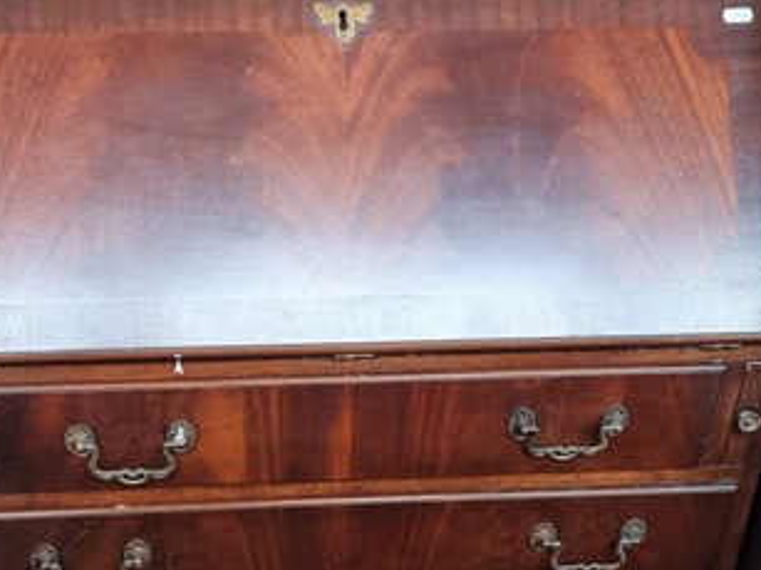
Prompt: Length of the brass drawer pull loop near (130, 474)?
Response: My estimate is 0.10 meters.

